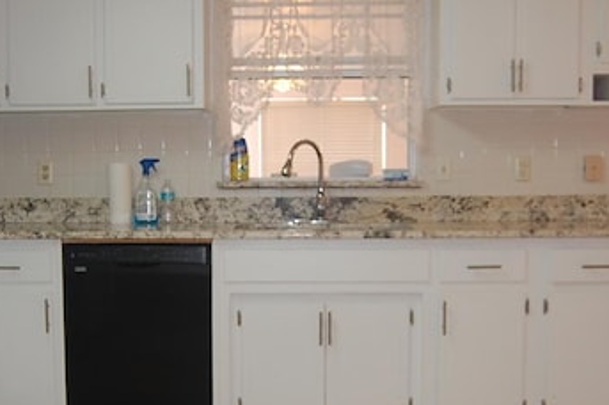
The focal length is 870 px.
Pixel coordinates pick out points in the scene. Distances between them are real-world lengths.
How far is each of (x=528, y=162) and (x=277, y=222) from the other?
1.21m

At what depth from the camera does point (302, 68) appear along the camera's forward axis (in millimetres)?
4114

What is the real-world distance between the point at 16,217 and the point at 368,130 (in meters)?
1.75

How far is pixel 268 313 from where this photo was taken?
358 centimetres

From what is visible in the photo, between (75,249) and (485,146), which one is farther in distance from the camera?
(485,146)

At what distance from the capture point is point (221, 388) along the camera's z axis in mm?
3571

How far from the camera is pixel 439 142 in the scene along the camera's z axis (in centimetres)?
416

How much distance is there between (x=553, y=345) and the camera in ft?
11.9

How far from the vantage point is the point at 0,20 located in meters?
3.79

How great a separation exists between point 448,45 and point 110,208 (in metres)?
1.68

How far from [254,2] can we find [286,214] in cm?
100

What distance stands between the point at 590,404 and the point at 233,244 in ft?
5.27

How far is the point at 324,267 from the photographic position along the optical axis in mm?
3568

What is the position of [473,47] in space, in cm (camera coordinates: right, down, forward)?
(72, -67, 383)

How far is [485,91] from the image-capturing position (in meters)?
3.86

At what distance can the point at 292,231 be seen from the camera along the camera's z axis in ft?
11.7

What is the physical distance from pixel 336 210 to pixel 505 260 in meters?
0.87

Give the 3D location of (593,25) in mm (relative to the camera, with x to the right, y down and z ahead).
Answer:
(1243, -760, 3872)

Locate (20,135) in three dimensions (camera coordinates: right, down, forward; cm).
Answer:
(-138, -32, 414)
